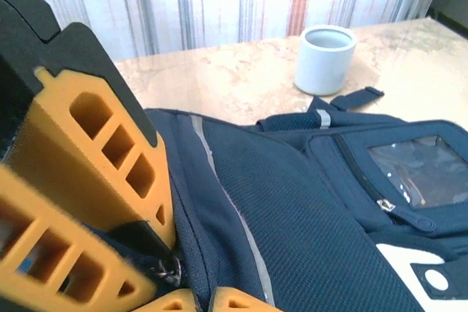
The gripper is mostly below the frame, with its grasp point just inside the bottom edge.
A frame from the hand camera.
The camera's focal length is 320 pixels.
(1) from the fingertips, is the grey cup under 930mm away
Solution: Yes
